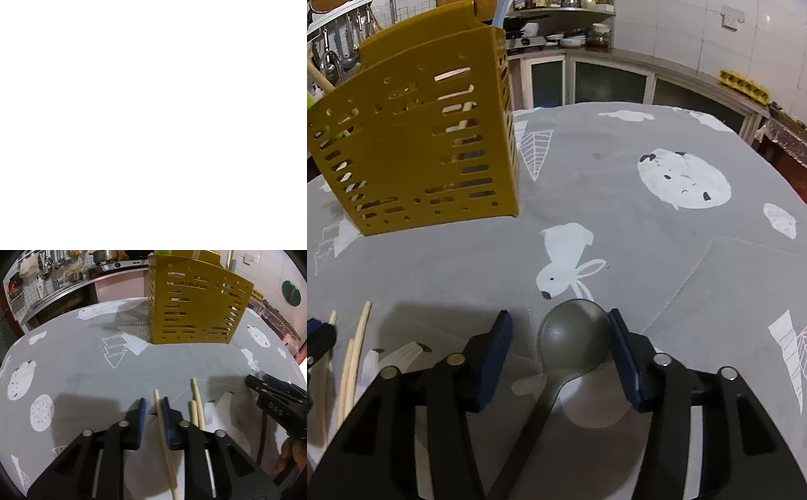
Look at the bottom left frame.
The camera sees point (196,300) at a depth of 12.2 cm.
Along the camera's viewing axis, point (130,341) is 17.7 cm out.
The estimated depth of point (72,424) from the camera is 10.3 cm.
